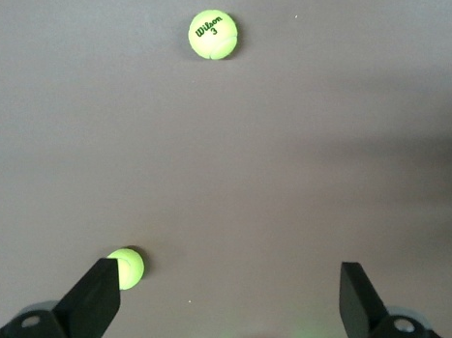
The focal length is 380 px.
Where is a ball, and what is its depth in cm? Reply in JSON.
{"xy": [213, 33], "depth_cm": 51.2}
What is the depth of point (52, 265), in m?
0.684
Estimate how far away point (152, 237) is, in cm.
66.0
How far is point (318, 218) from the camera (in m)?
0.636
